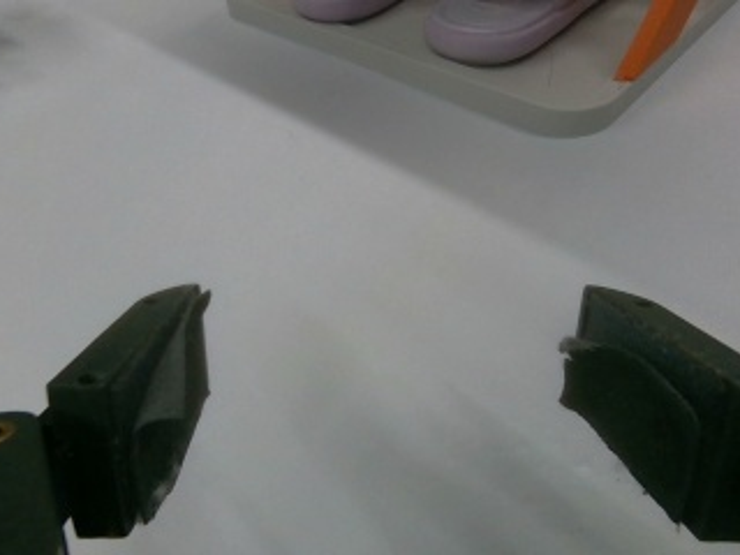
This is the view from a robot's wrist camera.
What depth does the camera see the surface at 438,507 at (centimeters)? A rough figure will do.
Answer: roughly 12 centimeters
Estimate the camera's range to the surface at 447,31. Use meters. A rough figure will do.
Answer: roughly 0.22 meters
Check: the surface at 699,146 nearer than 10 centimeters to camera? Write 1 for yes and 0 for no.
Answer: 0
